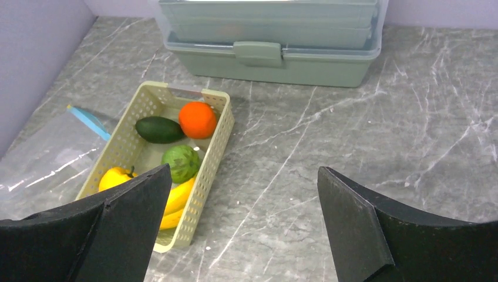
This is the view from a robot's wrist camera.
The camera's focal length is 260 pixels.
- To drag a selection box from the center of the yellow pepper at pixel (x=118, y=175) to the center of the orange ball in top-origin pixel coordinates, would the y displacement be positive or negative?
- negative
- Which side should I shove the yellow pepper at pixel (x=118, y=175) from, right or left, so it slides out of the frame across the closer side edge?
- right
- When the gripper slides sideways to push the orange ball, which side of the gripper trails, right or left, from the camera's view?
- right
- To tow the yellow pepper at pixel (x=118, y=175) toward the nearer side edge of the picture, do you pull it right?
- no
